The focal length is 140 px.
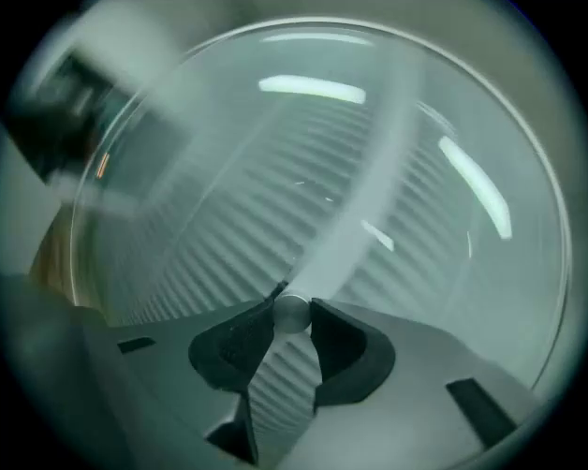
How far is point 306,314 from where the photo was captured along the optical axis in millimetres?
104

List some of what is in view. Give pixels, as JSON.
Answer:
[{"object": "blinds", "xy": [275, 201]}, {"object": "small round metal knob", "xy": [291, 309]}]

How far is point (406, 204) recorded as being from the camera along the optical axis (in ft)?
0.478

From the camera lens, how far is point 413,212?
0.466 ft

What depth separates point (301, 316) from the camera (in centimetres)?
10.4

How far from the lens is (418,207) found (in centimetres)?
14.1
